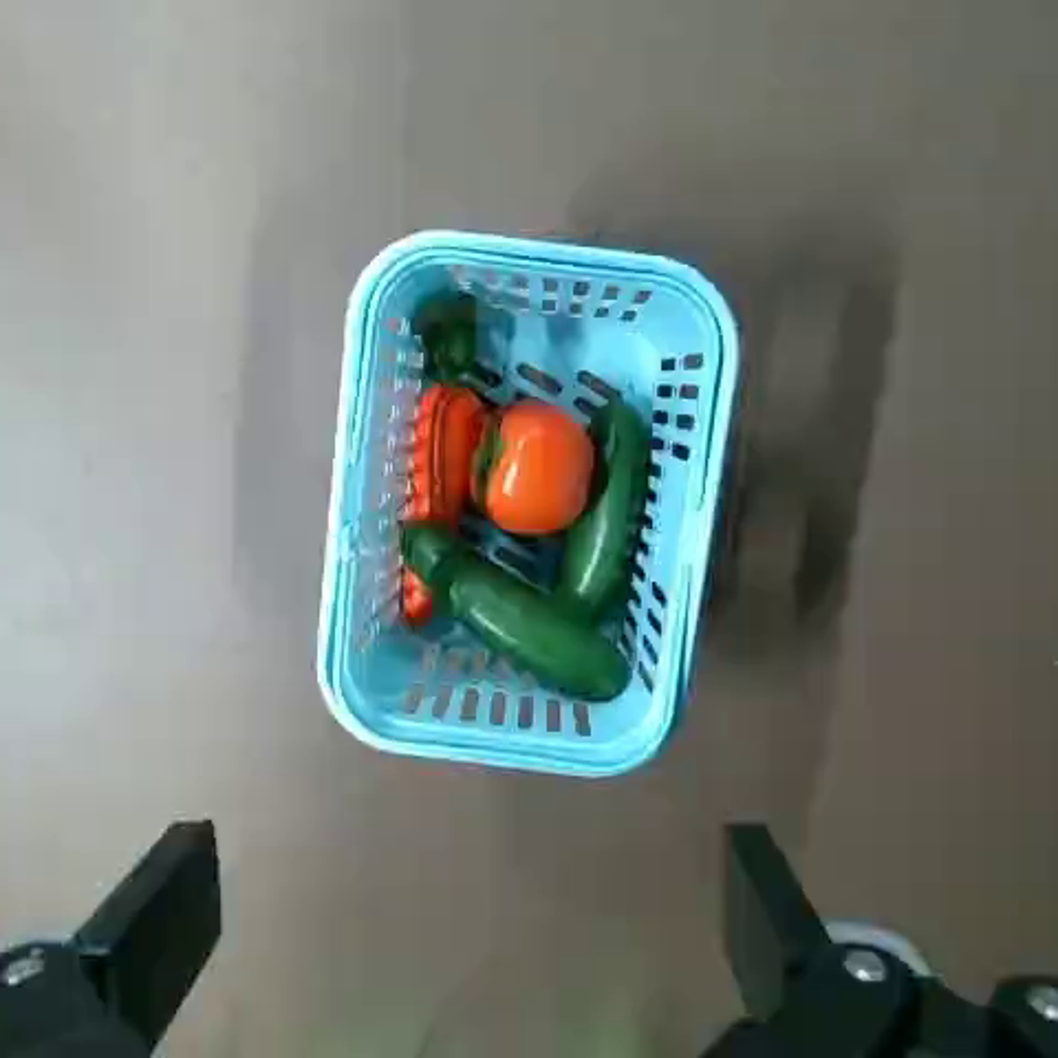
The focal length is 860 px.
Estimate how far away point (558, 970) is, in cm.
65.2
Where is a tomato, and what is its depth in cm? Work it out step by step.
Position in the image: (534, 472)
Endpoints: (529, 534), (555, 406)
Size in pixels = sqrt((555 - 529)**2 + (534 - 406)**2) = 131 px
Actual size ~ 8.0 cm
Distance from the camera = focal length * actual size / size in pixels = 860 * 8.0 / 131 = 52.5 cm
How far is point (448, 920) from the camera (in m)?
0.647
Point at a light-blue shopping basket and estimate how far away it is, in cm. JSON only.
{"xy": [543, 261], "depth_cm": 42.8}
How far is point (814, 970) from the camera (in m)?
0.097
